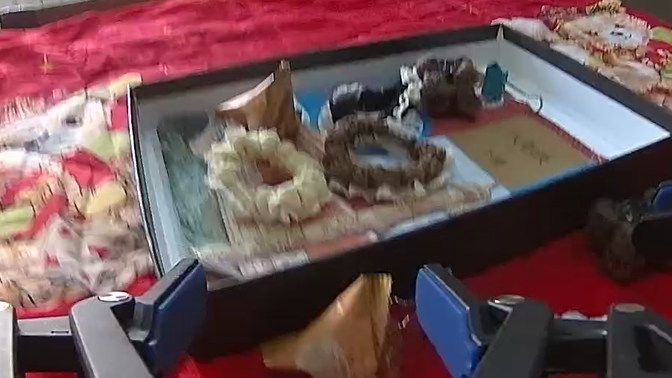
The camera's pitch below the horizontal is 36°.
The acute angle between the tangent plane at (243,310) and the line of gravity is 2°.
